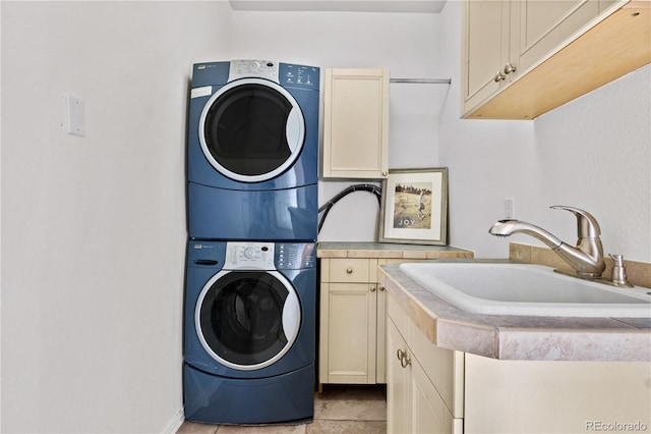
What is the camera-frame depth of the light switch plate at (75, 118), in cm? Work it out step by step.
Opposite edges: (74, 96), (76, 135)
Real size parallel to the image plane ≈ 11.8 cm
Apparent size = √((76 - 74)² + (135 - 96)²) = 39 px
Focal length ≈ 370 px
Distance = focal length × real size / apparent size = 370 × 11.8 / 39 = 111.9 cm
